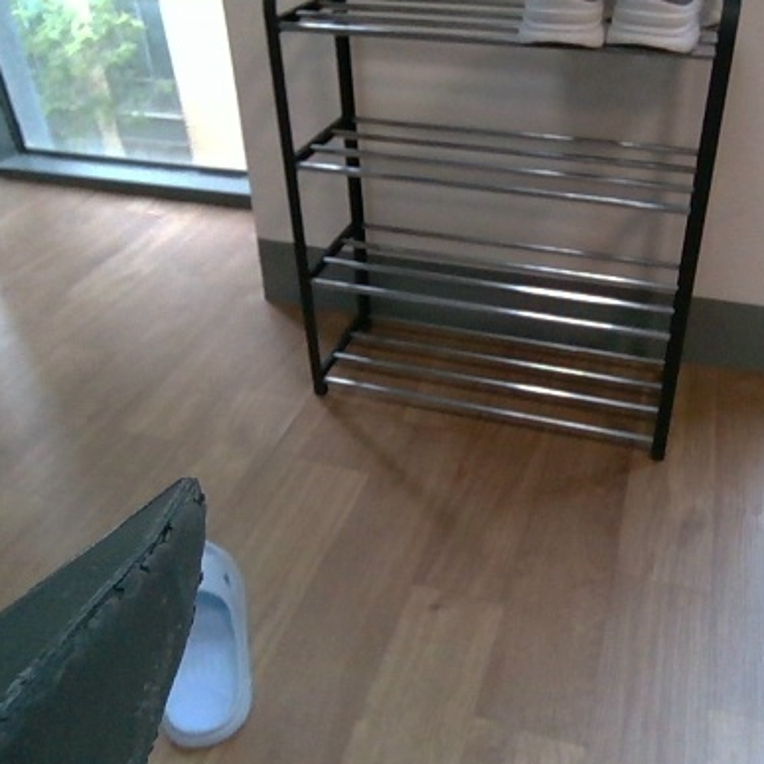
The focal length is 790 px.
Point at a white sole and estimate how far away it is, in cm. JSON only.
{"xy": [555, 18], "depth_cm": 73.3}
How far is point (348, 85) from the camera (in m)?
1.048
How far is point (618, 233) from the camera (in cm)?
107.8
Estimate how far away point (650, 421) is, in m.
1.035
